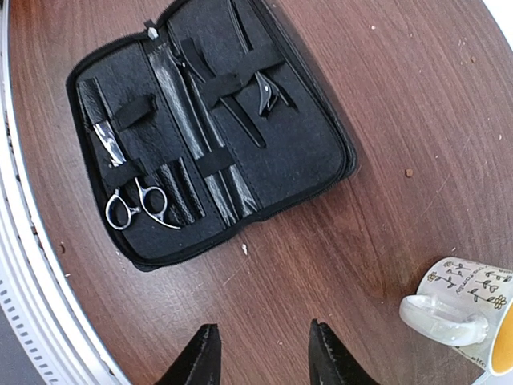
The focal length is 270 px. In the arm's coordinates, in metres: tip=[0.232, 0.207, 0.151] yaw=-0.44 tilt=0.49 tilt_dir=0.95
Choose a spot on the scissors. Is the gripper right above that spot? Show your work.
Scissors: at (271, 91)
Going straight down, the gripper lands at: (249, 264)
Offset right in the picture ≈ 0.017 m
Offset up in the picture ≈ 0.132 m
Picture right, in the arm's axes = (cos(yaw), sin(yaw)) = (cos(-0.44), sin(-0.44)) = (0.905, -0.426)
Picture up, in the arm's axes = (-sin(yaw), cos(yaw)) = (0.426, 0.905)
Move = offset right × picture right + offset up × picture up = 0.017 × (0.905, -0.426) + 0.132 × (0.426, 0.905) = (0.072, 0.112) m
New position = tip + move = (0.232, 0.207) + (0.072, 0.112) = (0.304, 0.319) m
Length of the move = √(0.072² + 0.112²) = 0.133 m
Lined up (within 0.02 m)? 0.133 ≥ 0.02, so no
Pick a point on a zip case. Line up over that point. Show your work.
Zip case: at (211, 131)
Going straight down, the gripper lands at: (249, 264)
Offset right in the picture ≈ -0.030 m
Offset up in the picture ≈ 0.113 m
Picture right, in the arm's axes = (cos(yaw), sin(yaw)) = (cos(-0.44), sin(-0.44)) = (0.905, -0.426)
Picture up, in the arm's axes = (-sin(yaw), cos(yaw)) = (0.426, 0.905)
Move = offset right × picture right + offset up × picture up = -0.030 × (0.905, -0.426) + 0.113 × (0.426, 0.905) = (0.021, 0.115) m
New position = tip + move = (0.232, 0.207) + (0.021, 0.115) = (0.253, 0.322) m
Length of the move = √(0.021² + 0.115²) = 0.117 m
Already lined up (within 0.02 m)? 0.117 ≥ 0.02, so no
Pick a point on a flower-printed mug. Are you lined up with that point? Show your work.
Flower-printed mug: at (460, 306)
Going straight down, the gripper lands at: (249, 264)
Offset right in the picture ≈ 0.172 m
Offset up in the picture ≈ -0.041 m
Picture right, in the arm's axes = (cos(yaw), sin(yaw)) = (cos(-0.44), sin(-0.44)) = (0.905, -0.426)
Picture up, in the arm's axes = (-sin(yaw), cos(yaw)) = (0.426, 0.905)
Move = offset right × picture right + offset up × picture up = 0.172 × (0.905, -0.426) + (-0.041) × (0.426, 0.905) = (0.138, -0.110) m
New position = tip + move = (0.232, 0.207) + (0.138, -0.110) = (0.370, 0.097) m
Length of the move = √(0.138² + (-0.110)²) = 0.176 m
Lined up (within 0.02 m)? 0.176 ≥ 0.02, so no
